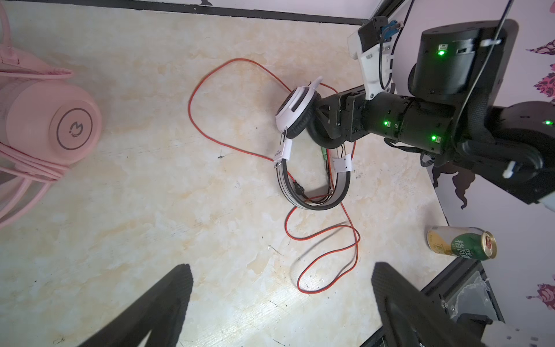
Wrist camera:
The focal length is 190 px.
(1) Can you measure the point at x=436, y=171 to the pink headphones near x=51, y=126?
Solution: About 33.9in
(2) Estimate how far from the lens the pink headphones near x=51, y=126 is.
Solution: About 8.5in
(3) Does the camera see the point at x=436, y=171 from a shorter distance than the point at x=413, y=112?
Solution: No
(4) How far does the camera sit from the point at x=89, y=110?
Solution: About 10.2in
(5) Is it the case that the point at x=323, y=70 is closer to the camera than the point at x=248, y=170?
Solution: No
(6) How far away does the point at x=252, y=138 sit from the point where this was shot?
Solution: About 15.5in
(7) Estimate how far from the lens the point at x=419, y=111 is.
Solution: About 9.3in
